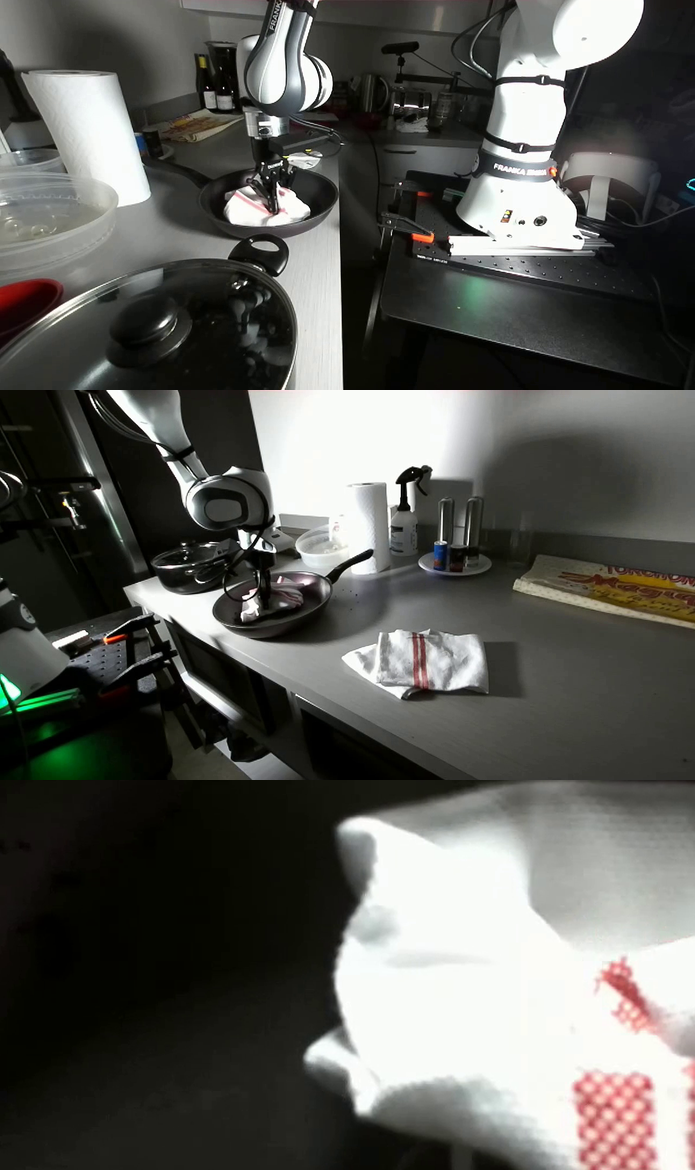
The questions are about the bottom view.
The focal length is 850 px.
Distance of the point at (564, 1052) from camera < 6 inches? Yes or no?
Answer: Yes
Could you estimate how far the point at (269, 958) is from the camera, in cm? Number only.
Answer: 17.8
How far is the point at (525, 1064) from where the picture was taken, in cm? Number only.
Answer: 11.4
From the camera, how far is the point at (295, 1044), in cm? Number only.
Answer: 18.0
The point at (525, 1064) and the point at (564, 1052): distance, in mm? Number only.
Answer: 6
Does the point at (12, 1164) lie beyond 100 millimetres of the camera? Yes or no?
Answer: Yes
